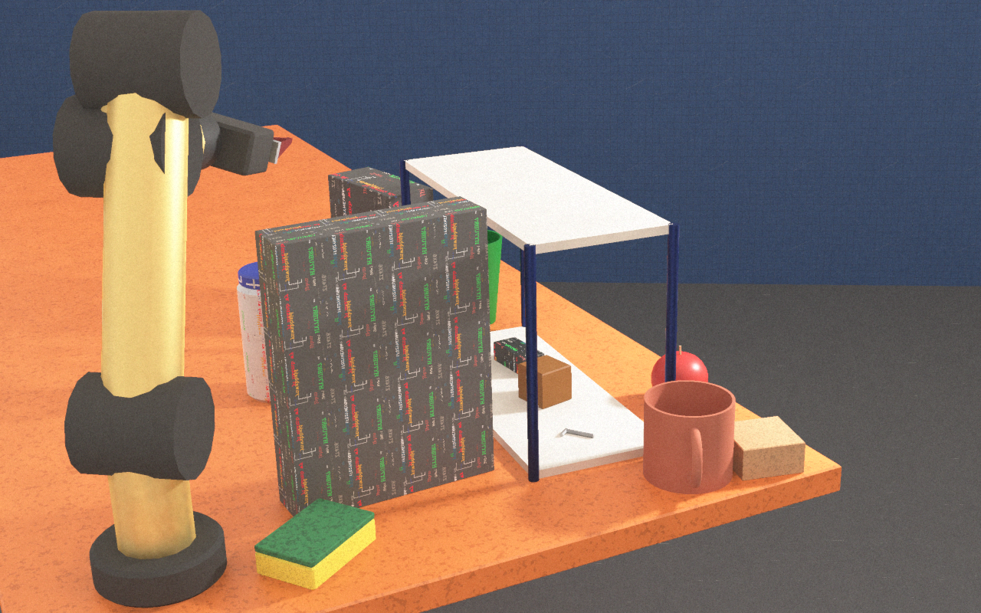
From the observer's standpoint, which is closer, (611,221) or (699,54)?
(611,221)

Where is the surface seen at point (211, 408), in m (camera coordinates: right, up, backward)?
(-0.242, -0.088, -1.123)

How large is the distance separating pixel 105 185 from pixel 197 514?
31.0cm

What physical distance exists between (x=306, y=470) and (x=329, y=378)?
0.302 ft

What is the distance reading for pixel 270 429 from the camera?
1421 millimetres

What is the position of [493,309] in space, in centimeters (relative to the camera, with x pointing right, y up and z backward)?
(0.5, -0.5, -170.0)

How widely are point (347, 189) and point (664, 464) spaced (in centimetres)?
62.4

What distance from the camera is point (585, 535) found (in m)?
1.191

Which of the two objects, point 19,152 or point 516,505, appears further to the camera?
point 19,152

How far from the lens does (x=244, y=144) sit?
1.202 metres

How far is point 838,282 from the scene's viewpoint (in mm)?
4573

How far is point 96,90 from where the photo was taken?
3.465 ft

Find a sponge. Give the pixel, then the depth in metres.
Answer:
(315, 543), 1.133 metres

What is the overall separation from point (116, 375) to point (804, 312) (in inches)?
139.16

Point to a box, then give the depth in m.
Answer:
(378, 352), 1.209 m

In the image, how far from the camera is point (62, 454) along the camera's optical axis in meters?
1.378

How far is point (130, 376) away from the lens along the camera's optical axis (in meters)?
1.062

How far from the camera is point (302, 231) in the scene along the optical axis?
45.94 inches

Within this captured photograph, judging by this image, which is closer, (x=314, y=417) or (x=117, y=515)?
(x=117, y=515)
